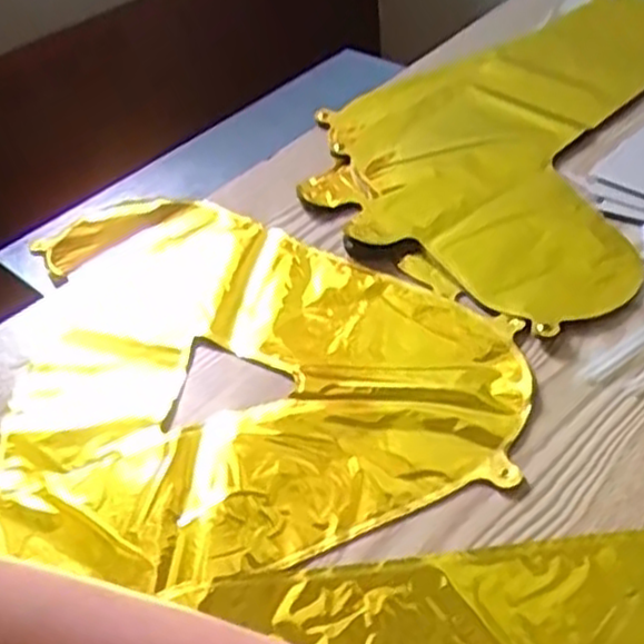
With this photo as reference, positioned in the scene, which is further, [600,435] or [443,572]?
[600,435]

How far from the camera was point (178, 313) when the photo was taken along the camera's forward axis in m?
0.54

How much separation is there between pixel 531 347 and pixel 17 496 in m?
0.29

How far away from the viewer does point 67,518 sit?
0.41 m

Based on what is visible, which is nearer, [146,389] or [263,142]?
[146,389]

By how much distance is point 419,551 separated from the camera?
0.37 metres

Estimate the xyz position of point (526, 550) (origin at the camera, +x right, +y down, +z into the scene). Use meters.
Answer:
(0.094, 0.104, 0.369)

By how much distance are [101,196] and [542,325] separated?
1.259 ft

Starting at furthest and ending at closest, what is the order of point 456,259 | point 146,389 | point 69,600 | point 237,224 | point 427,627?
point 237,224 > point 456,259 > point 146,389 > point 427,627 > point 69,600

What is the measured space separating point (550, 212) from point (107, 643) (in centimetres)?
40.5

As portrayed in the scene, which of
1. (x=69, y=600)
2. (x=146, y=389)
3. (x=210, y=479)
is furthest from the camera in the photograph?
(x=146, y=389)

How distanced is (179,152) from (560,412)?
0.43 metres

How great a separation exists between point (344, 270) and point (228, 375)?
11.8 cm

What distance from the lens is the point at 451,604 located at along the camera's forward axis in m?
0.35

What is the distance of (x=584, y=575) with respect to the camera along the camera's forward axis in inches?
14.03

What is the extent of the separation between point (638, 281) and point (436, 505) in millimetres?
205

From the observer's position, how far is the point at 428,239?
0.54 metres

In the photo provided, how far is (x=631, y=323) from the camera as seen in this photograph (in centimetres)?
46.9

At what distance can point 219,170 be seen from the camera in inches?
27.87

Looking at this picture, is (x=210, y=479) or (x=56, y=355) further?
(x=56, y=355)

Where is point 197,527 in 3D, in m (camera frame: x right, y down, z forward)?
(-0.061, 0.100, 0.392)

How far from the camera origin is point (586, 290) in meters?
0.48

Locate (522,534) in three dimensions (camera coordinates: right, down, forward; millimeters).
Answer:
(93, 99, 375)
